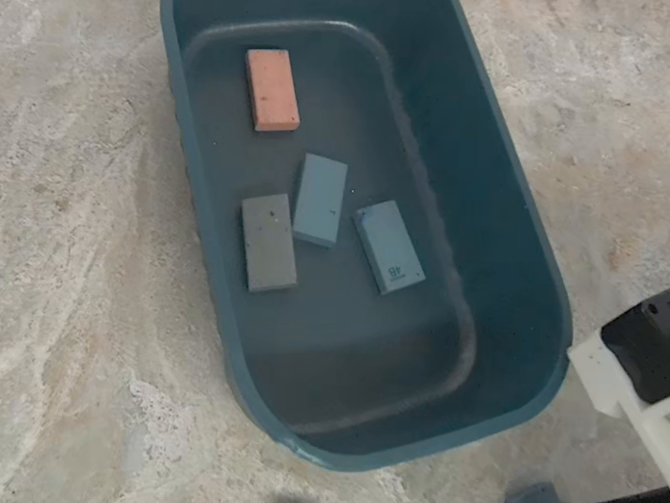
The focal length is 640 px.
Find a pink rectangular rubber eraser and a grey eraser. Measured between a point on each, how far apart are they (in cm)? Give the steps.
Pink rectangular rubber eraser: at (271, 80), depth ~ 36.0 cm
Grey eraser: at (322, 176), depth ~ 34.7 cm
Difference across the image ~ 5.7 cm
Depth difference = 36.0 - 34.7 = 1.3 cm
Total distance = sqrt(difference across the image**2 + depth difference**2) = sqrt(5.7**2 + 1.3**2) = 5.8 cm
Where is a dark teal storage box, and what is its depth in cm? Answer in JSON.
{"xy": [366, 379], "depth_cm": 32.3}
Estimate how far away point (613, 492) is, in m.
0.34
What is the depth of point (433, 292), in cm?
35.0
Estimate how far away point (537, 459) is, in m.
0.34
